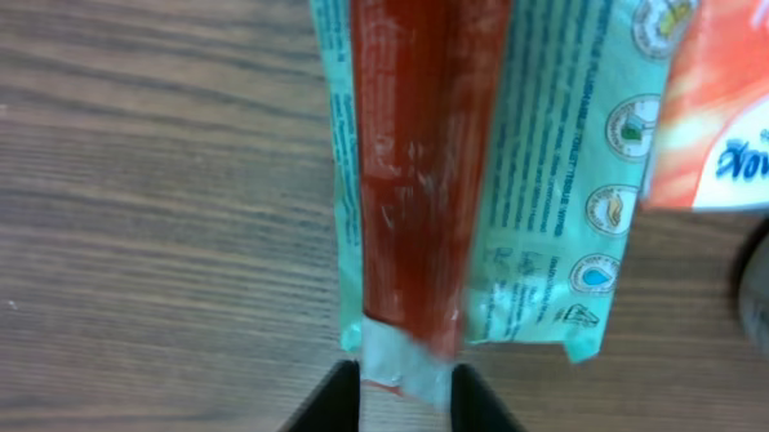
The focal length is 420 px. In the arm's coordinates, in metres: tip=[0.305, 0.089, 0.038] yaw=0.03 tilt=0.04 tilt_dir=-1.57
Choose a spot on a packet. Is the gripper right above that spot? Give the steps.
Packet: pixel (741, 133)
Going straight down, the gripper lands at: (408, 364)
Offset right in the picture ~ 0.071 m
Offset up in the picture ~ 0.053 m
Picture right, in the arm's axes = (cos(yaw), sin(yaw)) = (cos(0.03), sin(0.03)) = (1.000, 0.030)
Picture up, in the arm's axes = (-sin(yaw), cos(yaw)) = (-0.030, 1.000)
Move = offset right * picture right + offset up * picture up = 0.071 * (1.000, 0.030) + 0.053 * (-0.030, 1.000) = (0.069, 0.055) m
New position = tip + move = (0.305, 0.089) + (0.069, 0.055) = (0.374, 0.144) m
Distance to move = sqrt(0.069**2 + 0.055**2) = 0.088 m
Lined up (within 0.02 m)? 0.088 >= 0.02, so no
